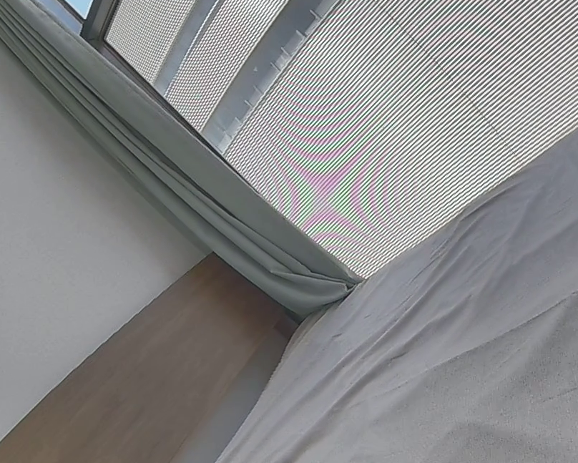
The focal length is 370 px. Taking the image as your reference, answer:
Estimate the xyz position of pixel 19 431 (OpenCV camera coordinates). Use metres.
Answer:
(-0.728, 0.489, 0.774)

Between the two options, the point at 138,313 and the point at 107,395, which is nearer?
the point at 107,395

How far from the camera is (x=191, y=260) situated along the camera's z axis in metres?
1.530

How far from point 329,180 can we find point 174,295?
69.4 centimetres

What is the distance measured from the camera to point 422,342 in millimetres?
612

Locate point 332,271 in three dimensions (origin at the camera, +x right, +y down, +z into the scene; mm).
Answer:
(161, 149, 1380)

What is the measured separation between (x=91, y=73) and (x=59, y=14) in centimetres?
56.3

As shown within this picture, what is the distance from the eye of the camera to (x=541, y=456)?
0.807 feet

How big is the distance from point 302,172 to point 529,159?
785 millimetres

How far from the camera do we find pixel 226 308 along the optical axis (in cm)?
139.7

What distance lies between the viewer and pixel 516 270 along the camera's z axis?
0.544 metres

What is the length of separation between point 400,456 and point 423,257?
2.223 ft

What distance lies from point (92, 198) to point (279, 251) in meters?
0.796

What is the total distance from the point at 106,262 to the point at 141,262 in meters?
0.137

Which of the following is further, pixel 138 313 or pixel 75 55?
pixel 75 55

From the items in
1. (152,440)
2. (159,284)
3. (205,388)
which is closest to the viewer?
(152,440)

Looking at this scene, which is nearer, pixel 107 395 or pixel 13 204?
pixel 107 395

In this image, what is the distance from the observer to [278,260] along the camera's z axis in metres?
1.394

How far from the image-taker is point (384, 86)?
1.156 m

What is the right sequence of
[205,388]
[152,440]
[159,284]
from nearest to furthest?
[152,440] < [205,388] < [159,284]

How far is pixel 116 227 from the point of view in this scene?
1.431 meters

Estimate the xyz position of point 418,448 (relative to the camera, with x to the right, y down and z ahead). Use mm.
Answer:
(158, 268, 392)

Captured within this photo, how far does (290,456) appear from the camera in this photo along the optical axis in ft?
2.049
